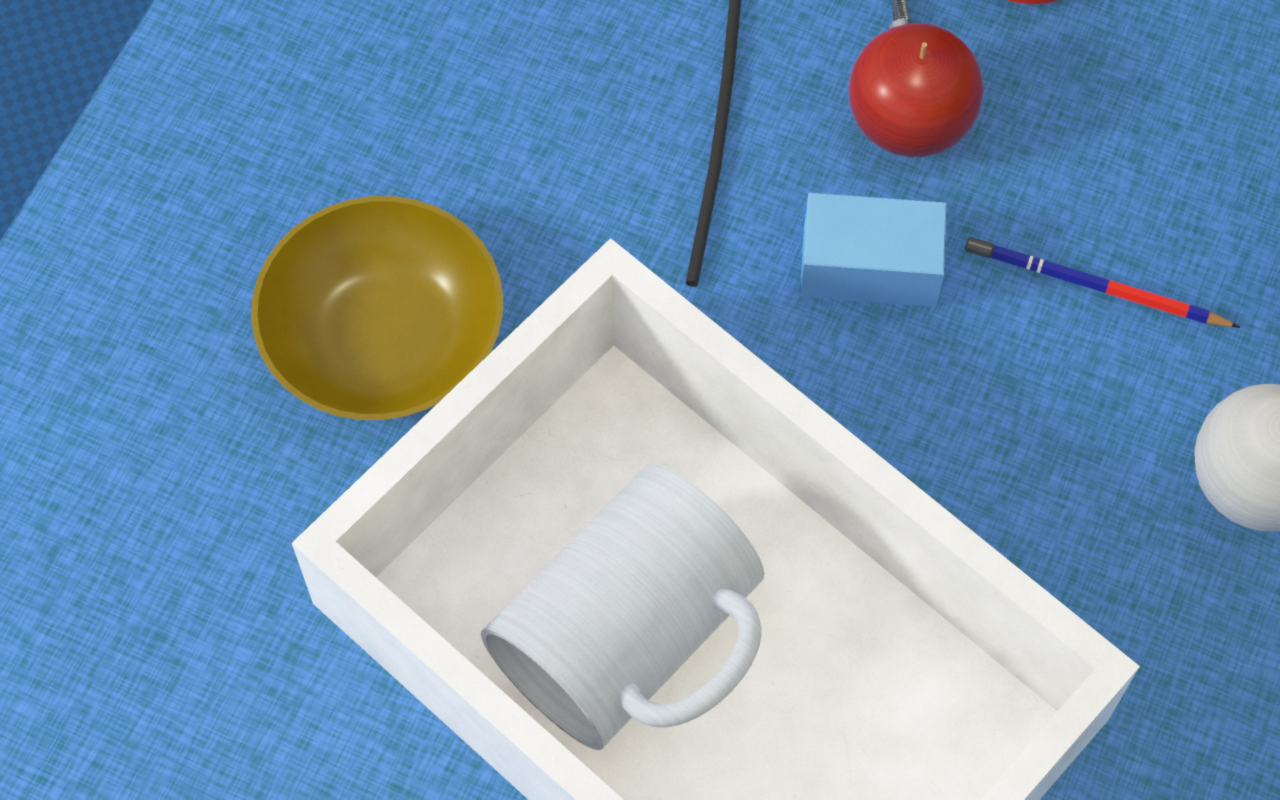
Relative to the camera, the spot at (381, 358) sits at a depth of 45.3 inches.
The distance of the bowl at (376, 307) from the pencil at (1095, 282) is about 13.6 inches.
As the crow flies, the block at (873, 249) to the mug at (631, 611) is 9.0 inches.
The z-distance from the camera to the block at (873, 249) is 44.9 inches.
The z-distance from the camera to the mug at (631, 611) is 40.3 inches.
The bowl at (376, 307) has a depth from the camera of 45.7 inches.
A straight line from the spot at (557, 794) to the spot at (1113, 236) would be 15.7 inches long.
